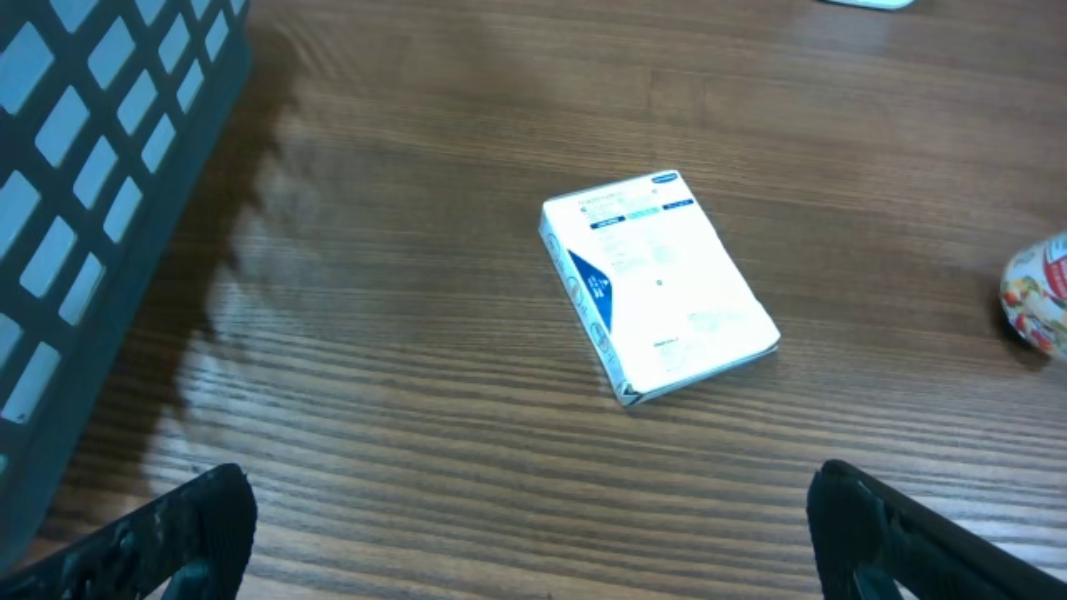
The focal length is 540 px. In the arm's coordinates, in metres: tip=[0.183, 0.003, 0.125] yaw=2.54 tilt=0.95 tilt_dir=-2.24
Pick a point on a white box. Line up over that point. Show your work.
White box: pixel (676, 319)
Going straight down, the gripper lands at: (496, 548)
Offset right in the image ≈ 0.077 m
Offset up in the image ≈ 0.096 m
Image right, in the arm's axes = (cos(yaw), sin(yaw)) = (cos(2.54), sin(2.54)) = (-0.824, 0.566)
Image up, in the arm's axes = (-sin(yaw), cos(yaw)) = (-0.566, -0.824)
Move = offset right * image right + offset up * image up = 0.077 * (-0.824, 0.566) + 0.096 * (-0.566, -0.824) = (-0.118, -0.036) m
Target = tip + move = (0.183, 0.003) + (-0.118, -0.036) = (0.065, -0.033) m
Length of the move = sqrt((-0.118)^2 + (-0.036)^2) = 0.123 m
Lined up already (within 0.02 m)? 0.123 >= 0.02, so no
